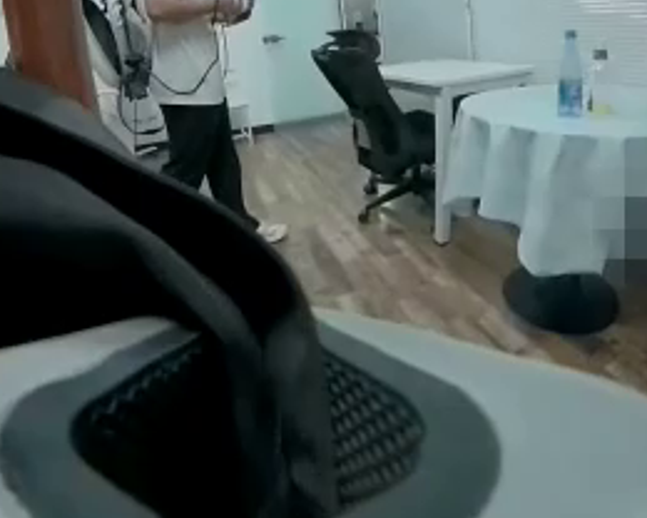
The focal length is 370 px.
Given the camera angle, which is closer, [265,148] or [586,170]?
[586,170]

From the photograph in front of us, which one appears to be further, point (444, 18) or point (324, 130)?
point (324, 130)

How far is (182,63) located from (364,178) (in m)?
1.670

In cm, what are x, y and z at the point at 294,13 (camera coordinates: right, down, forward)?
(-22.1, -248.8, 330.7)

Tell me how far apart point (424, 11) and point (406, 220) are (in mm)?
1446

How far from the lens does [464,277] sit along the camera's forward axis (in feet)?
5.344

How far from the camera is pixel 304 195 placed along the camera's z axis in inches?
97.37

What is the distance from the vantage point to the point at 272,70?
3.536 meters

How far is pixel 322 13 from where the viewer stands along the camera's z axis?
134.00 inches

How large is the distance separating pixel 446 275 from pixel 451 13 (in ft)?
5.164

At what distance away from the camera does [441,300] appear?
60.24 inches

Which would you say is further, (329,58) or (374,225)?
(374,225)

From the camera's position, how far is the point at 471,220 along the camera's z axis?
6.551 feet

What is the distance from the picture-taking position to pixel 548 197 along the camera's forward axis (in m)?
0.896

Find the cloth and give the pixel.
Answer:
(70, 245)

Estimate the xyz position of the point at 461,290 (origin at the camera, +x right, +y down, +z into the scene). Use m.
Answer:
(0.548, 0.138, 1.563)

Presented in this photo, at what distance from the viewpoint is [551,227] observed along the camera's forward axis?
92.2 cm

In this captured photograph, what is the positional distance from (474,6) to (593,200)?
1.586 metres
